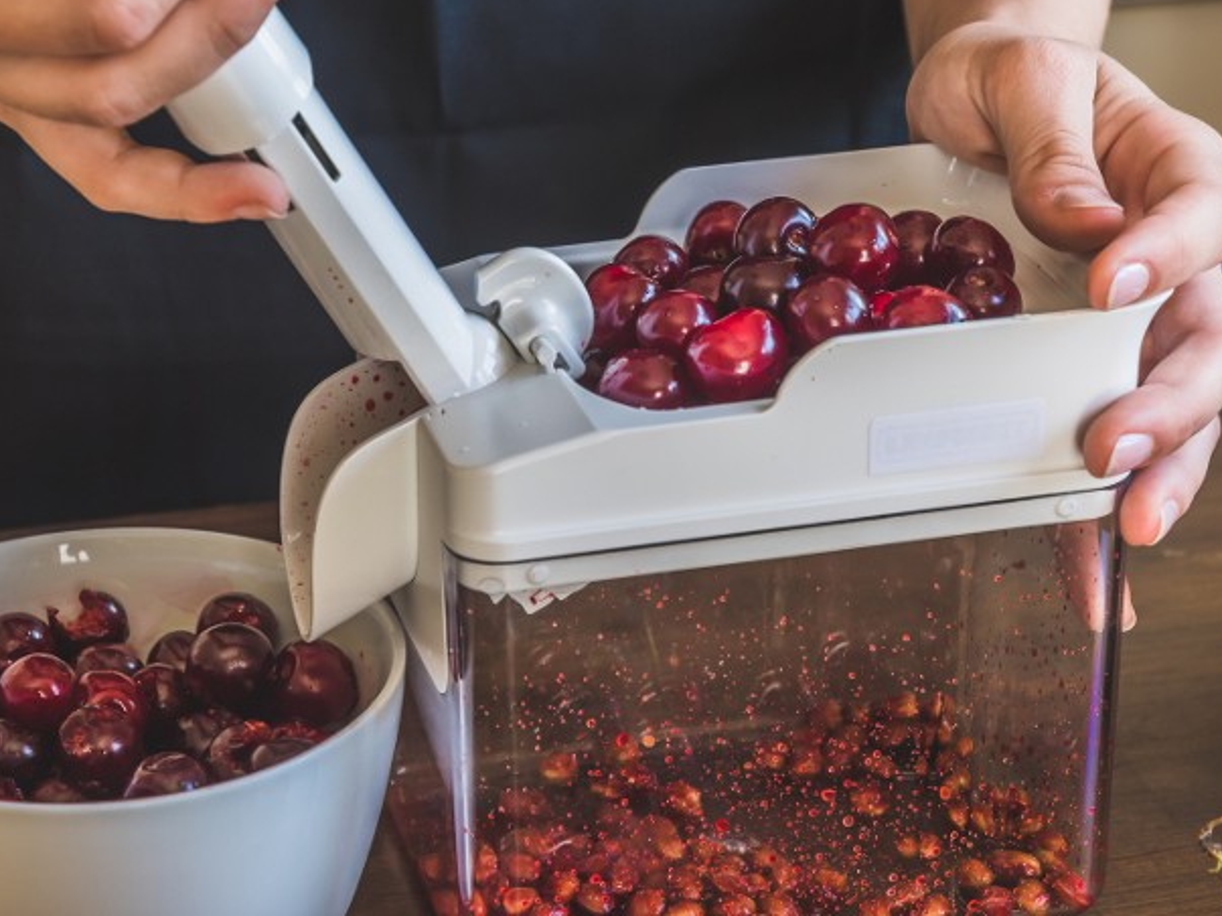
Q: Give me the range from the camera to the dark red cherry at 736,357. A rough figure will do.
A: It's 27 inches away.
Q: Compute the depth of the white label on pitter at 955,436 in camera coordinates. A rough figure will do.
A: Approximately 27 inches.
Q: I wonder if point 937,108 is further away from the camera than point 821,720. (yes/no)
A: yes
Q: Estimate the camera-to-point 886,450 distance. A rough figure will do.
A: The camera is 27 inches from point 886,450.
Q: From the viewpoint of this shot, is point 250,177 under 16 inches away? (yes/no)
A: no
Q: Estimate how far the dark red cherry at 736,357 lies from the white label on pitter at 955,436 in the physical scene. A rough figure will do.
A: Somewhere around 2 inches.
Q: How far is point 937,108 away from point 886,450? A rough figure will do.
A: Straight line: 8 inches.
